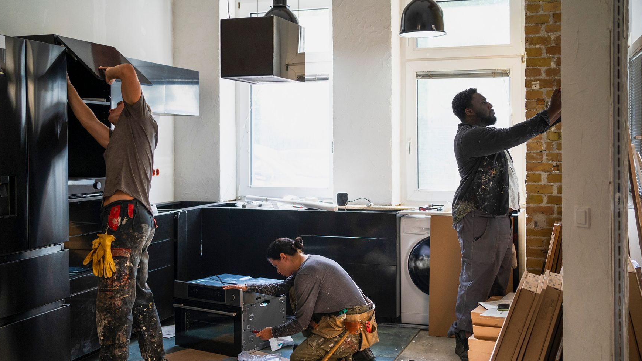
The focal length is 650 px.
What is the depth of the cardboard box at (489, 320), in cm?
361.9
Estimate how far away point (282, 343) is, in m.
4.324
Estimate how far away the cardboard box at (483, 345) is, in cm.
367.4
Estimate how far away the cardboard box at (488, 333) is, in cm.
364.1
